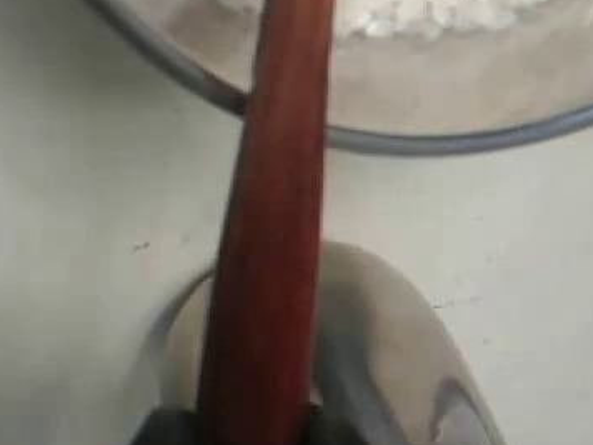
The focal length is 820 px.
Q: 10 cm — is the surface at (x=70, y=90) closer than that to the camera?
A: no
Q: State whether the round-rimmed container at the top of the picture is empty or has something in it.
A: It has something in it, as small white pieces are visible inside.
Q: What's the distance from my viewpoint to the point at (x=274, y=180)?
A: In this image, the depth of the point at (x=274, y=180) is roughly 10.0 cm.
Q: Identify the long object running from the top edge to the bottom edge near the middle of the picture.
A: It is a reddish-brown stick or handle that looks like wood.
Q: What's farther from the viewpoint: the surface at (x=89, y=320) or the point at (x=423, y=399)?
A: As for the surface at (x=89, y=320) and the point at (x=423, y=399), the farther away is the surface at (x=89, y=320).
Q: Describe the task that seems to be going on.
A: A wooden-looking utensil seems to be in use over a container of white pieces, perhaps to stir or scoop them.
Q: Tell me the distance between the camera and the surface at (x=265, y=384).
A: The camera sees the surface at (x=265, y=384) at a depth of 10.2 cm.
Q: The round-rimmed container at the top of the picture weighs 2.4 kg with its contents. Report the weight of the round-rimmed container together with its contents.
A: The container and its contents weigh 2.4 kg.
